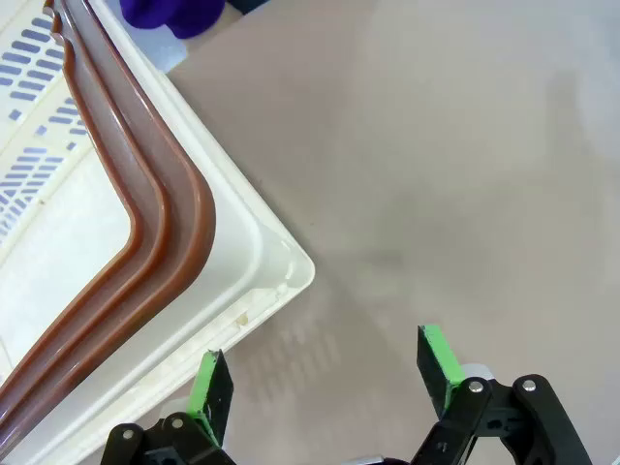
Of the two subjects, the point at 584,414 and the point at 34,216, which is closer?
the point at 584,414

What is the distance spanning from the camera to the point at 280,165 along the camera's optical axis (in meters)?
0.279

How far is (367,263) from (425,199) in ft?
0.225

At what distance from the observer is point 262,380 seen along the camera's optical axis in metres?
0.262

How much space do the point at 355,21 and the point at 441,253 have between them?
23.4 cm

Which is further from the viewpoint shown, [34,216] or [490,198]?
[34,216]

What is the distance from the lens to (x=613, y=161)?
248 millimetres

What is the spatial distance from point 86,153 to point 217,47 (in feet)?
0.563

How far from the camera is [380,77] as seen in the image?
27.9 centimetres

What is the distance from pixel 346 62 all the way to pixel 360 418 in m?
0.302

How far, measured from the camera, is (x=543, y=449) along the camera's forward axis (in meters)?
0.065

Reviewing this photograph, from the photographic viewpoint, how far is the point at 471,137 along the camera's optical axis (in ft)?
0.872

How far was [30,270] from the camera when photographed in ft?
0.969

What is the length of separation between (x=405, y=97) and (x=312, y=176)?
0.354 ft

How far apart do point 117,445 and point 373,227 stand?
22.5cm

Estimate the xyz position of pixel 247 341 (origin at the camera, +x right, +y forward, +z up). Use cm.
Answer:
(-5.5, 26.7, -7.2)

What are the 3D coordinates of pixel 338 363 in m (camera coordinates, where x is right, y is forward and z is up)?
(0.017, 0.257, -0.086)

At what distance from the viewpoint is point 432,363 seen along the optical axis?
0.379ft

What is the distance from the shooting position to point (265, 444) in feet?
0.837

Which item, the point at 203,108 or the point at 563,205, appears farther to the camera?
the point at 203,108

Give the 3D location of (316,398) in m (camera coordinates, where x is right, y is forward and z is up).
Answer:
(0.000, 0.256, -0.115)
